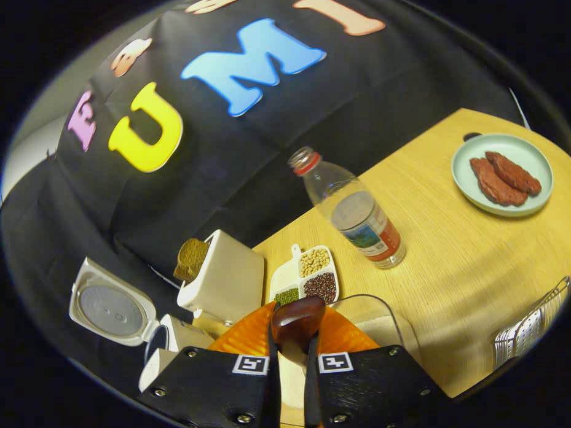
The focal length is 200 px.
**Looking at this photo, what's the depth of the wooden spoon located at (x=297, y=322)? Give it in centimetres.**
8.3cm.

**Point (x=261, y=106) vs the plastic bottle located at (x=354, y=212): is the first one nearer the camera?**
No.

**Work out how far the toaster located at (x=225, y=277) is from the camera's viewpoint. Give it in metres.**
0.380m.

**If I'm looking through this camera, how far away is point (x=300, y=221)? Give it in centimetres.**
56.8cm.

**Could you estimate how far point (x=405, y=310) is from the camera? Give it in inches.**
7.8in.

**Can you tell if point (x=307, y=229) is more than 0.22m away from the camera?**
Yes.

